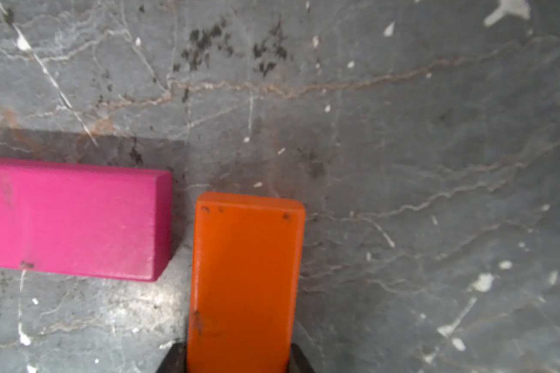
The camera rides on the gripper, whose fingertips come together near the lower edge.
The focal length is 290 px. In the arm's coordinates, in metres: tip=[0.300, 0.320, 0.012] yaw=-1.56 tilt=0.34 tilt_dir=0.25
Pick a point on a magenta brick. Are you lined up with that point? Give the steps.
Magenta brick: pixel (56, 218)
Spot straight below the gripper: (240, 356)
Gap right in the image ≈ -0.050 m
Gap up in the image ≈ 0.046 m
Image right, in the arm's axes = (cos(yaw), sin(yaw)) = (cos(-1.56), sin(-1.56)) = (0.011, -1.000)
Image up, in the arm's axes = (-sin(yaw), cos(yaw)) = (1.000, 0.011)
Move = gap right × image right + gap up × image up = -0.050 × (0.011, -1.000) + 0.046 × (1.000, 0.011) = (0.045, 0.051) m
Goal = tip + move = (0.300, 0.320) + (0.045, 0.051) = (0.345, 0.371) m
Distance to move = √(0.045² + 0.051²) = 0.068 m
Lined up (within 0.02 m)? 0.068 ≥ 0.02, so no
